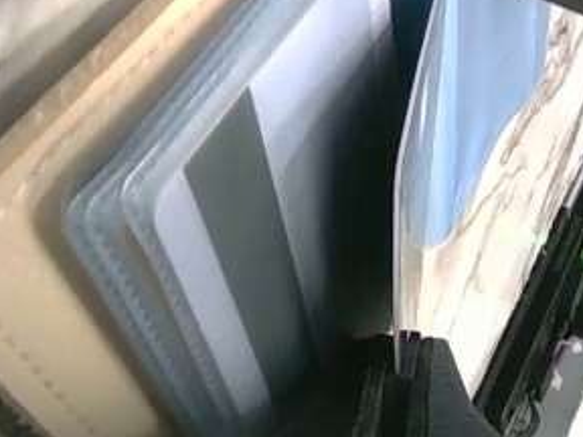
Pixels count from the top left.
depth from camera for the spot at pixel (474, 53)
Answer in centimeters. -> approximately 16 centimeters
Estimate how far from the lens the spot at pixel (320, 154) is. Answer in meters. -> approximately 0.11 meters
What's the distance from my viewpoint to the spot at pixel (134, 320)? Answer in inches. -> approximately 4 inches
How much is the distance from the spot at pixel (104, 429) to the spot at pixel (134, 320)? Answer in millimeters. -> approximately 16 millimeters
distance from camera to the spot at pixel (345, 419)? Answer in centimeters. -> approximately 10 centimeters
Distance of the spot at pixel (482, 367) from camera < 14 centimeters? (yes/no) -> no
